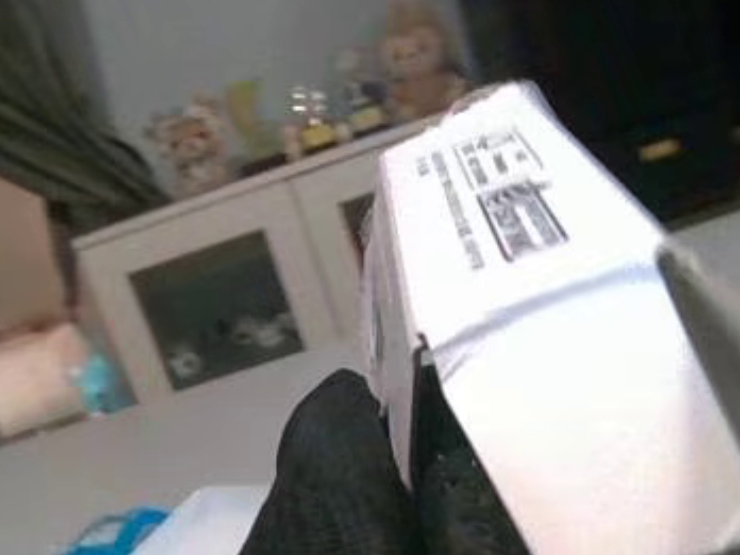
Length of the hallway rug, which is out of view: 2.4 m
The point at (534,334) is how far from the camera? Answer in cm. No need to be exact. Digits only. 7
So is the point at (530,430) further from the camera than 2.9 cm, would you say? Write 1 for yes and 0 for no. 1
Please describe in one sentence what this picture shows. A tilted, blurry view shows a white box with dark printing close to the camera beside a dark object, with a pale cabinet topped by plush toys and ornaments in the background.
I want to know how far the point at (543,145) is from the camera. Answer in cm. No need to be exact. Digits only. 11
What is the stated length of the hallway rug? The stated length of the hallway rug is 2.4 m.
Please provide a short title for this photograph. Close View of a Printed Box Indoors
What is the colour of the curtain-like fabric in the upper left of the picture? Dark greyish green
